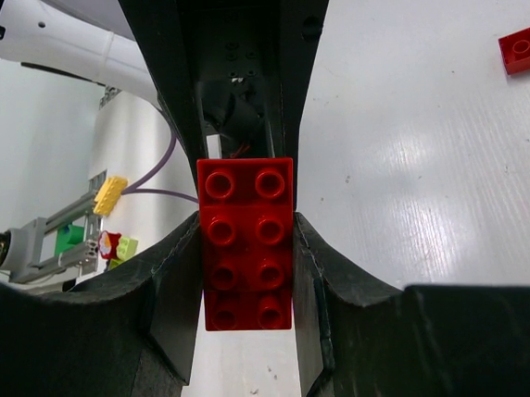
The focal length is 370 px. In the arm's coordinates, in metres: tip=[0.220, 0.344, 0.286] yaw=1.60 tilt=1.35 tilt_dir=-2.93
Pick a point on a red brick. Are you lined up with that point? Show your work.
Red brick: pixel (246, 268)
Going straight down, the gripper lands at: (438, 281)
Gap right in the image ≈ 0.010 m, after correcting for the viewing angle (in raw pixels, the point is left of the landing spot)
Gap up in the image ≈ -0.023 m, after correcting for the viewing angle (in raw pixels, the point is above the landing spot)
Image right, in the arm's axes = (cos(yaw), sin(yaw)) = (cos(1.60), sin(1.60)) = (-0.029, 1.000)
Image up, in the arm's axes = (-sin(yaw), cos(yaw)) = (-1.000, -0.029)
Move = gap right × image right + gap up × image up = 0.010 × (-0.029, 1.000) + (-0.023) × (-1.000, -0.029) = (0.023, 0.011) m
Goal = tip + move = (0.220, 0.344) + (0.023, 0.011) = (0.243, 0.355) m
Distance to move = √(0.023² + 0.011²) = 0.025 m
Lined up (within 0.02 m)? 0.025 ≥ 0.02, so no
